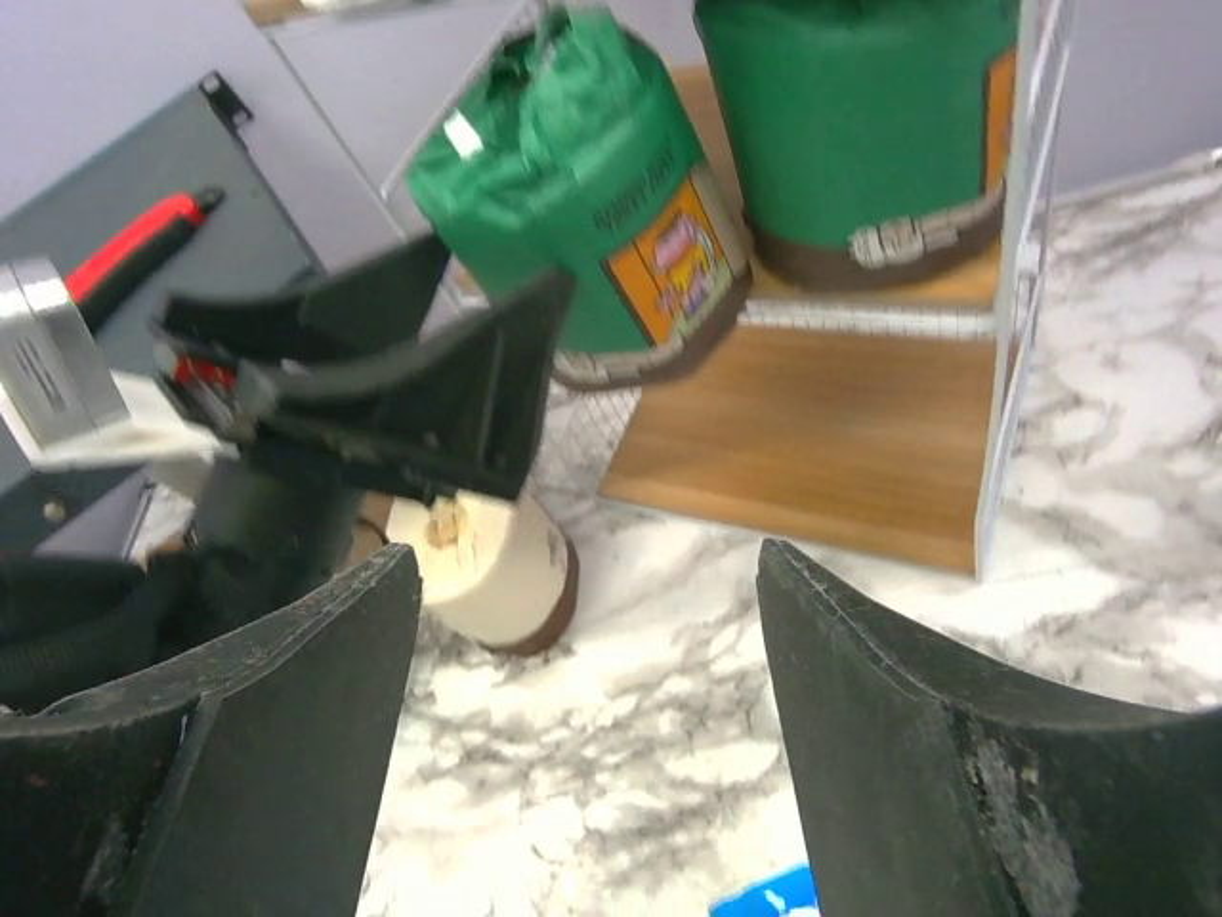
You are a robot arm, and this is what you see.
Prompt: Which side of the photo, top or bottom, should a crop start from so that the blue pack disappears before the green paper-wrapped roll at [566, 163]?
Response: bottom

Prompt: Once the photo is flipped left to right, which side of the frame holds the bottom board at [846, 440], right or left?
Response: left

Prompt: From the camera's view, can you rule out the green paper-wrapped roll being to the left of the blue pack?
Response: no

Prompt: If this photo were rotated 180 degrees, which would then sit nearer the top edge, the blue pack or the green paper-wrapped roll?
Response: the blue pack

Prompt: To swap the green paper-wrapped roll and the blue pack, which way should someone at the camera slide the blue pack, left or right?
Response: left

Prompt: Which half of the photo should I crop off to remove the part of the bottom board at [846, 440], left or right?
Response: right

